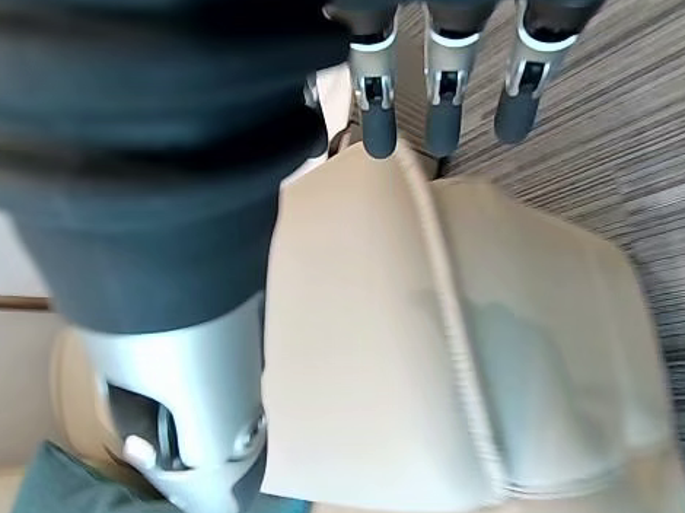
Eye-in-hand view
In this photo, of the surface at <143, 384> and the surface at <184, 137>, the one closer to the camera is the surface at <184, 137>.
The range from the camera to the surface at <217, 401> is 0.077 m.
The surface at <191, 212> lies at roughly 0.054 m from the camera.
